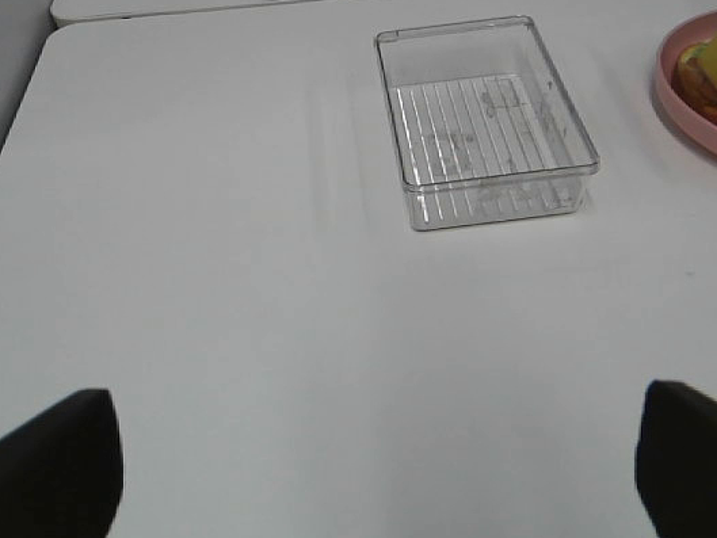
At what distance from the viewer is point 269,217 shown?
49.9 centimetres

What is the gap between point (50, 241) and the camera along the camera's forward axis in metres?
0.50

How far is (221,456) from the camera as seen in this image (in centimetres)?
38.3

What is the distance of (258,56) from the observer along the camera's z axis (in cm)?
63.3

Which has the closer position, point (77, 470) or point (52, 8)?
point (77, 470)

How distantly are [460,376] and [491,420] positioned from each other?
33mm

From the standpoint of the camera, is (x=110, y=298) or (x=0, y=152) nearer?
(x=110, y=298)

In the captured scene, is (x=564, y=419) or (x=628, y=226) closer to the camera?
(x=564, y=419)

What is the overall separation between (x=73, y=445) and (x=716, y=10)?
0.64 m

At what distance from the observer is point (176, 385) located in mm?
414

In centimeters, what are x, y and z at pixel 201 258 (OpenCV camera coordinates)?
(-11.1, -0.8, 47.8)

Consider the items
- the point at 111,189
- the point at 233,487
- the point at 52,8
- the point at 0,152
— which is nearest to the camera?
the point at 233,487

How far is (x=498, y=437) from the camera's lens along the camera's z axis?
14.81 inches

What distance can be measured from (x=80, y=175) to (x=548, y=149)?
0.37 metres

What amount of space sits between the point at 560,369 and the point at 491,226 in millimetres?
122

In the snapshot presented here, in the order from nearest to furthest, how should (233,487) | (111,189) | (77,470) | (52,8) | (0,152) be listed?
(77,470), (233,487), (111,189), (0,152), (52,8)

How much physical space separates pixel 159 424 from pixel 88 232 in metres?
0.18

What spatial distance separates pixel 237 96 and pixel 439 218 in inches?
9.22

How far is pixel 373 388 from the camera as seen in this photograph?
402mm

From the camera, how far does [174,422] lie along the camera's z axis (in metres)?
0.40

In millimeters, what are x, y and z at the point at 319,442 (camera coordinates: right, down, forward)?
(-22, 98, 383)

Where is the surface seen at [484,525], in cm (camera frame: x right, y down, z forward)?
(6.5, 13.2, 34.7)

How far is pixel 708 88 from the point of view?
1.676 feet
